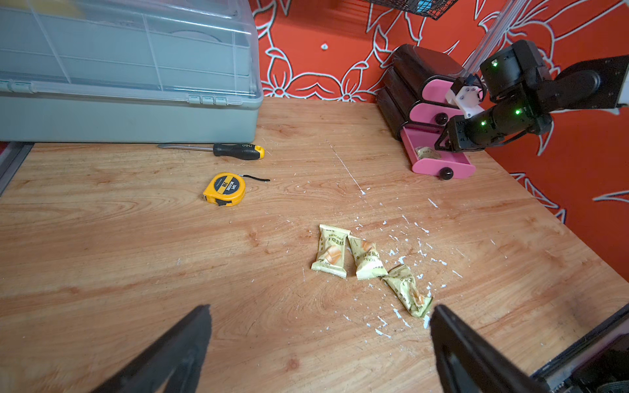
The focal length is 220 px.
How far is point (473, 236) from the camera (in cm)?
46.3
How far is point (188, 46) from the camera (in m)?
0.326
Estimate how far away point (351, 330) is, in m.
0.297
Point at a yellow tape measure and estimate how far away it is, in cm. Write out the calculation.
Position in the image: (223, 193)
Edge pixels: (234, 205), (238, 174)
Apparent size = √((238 - 234)² + (205 - 174)²) = 31 px
True size ≈ 5.5 cm
Distance = focal length · true size / apparent size = 220 · 5.5 / 31 = 39.0 cm
